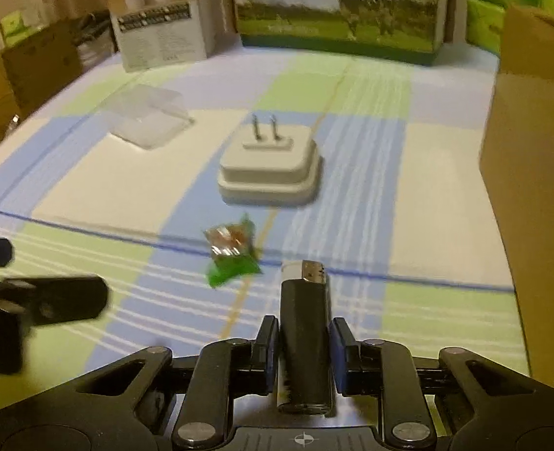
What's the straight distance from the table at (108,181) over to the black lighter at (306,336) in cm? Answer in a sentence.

I'd say 22.6 centimeters.

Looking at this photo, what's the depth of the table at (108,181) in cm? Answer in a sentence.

I'd say 28.0 centimeters.

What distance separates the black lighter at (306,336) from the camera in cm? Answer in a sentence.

I'd say 13.1 centimeters.

